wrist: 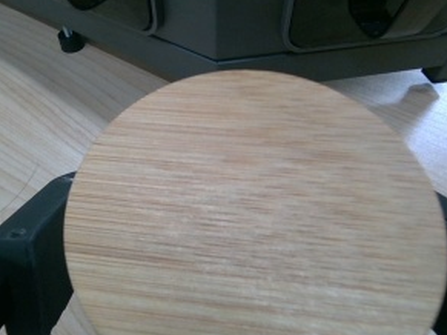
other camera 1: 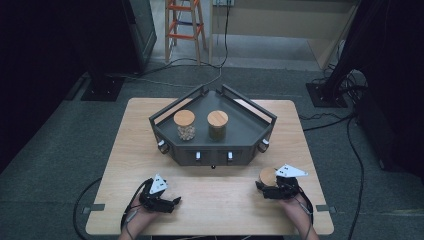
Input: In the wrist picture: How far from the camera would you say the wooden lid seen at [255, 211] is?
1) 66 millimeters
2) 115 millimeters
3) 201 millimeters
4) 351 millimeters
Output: 1
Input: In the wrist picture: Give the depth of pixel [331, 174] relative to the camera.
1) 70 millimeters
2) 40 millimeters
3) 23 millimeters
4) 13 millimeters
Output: 1
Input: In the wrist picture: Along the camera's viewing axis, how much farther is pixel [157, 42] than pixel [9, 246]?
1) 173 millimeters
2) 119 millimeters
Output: 2
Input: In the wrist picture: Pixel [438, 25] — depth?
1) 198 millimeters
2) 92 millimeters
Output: 1
